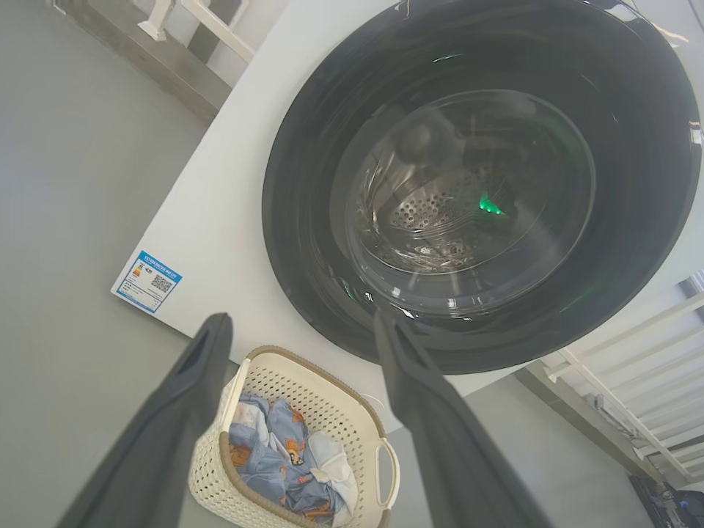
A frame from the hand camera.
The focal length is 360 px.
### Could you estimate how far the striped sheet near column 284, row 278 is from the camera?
No striped sheet in this image.

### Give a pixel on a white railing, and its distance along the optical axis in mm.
column 672, row 344, 1472 millimetres

